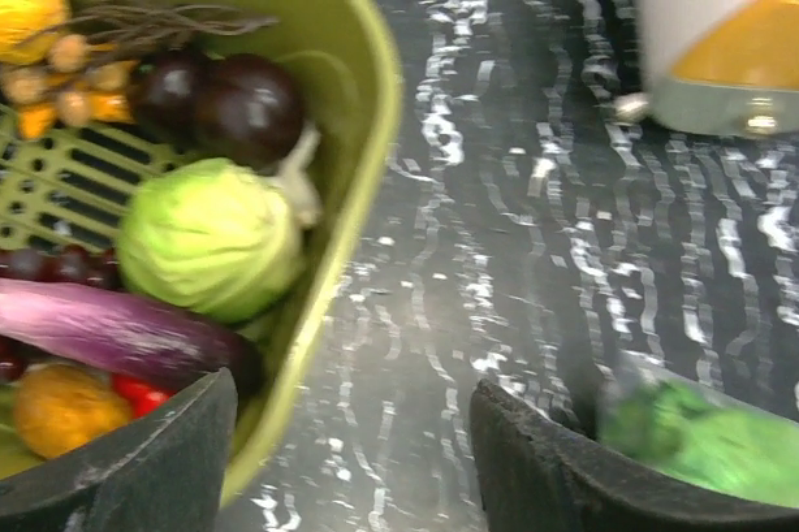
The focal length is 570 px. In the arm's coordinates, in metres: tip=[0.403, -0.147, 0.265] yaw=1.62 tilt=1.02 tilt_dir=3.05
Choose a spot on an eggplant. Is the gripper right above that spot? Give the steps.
Eggplant: at (64, 327)
Going straight down, the gripper lands at: (276, 389)
Gap right in the picture ≈ -0.108 m
Gap up in the picture ≈ 0.028 m
Picture right, in the arm's axes = (cos(yaw), sin(yaw)) = (cos(1.62), sin(1.62)) = (-0.049, 0.999)
Picture up, in the arm's axes = (-sin(yaw), cos(yaw)) = (-0.999, -0.049)
Move = gap right × picture right + gap up × picture up = -0.108 × (-0.049, 0.999) + 0.028 × (-0.999, -0.049) = (-0.023, -0.109) m
New position = tip + move = (0.403, -0.147) + (-0.023, -0.109) = (0.380, -0.256) m
Length of the move = √((-0.023)² + (-0.109)²) = 0.111 m
Lined up (within 0.02 m)? 0.111 ≥ 0.02, so no
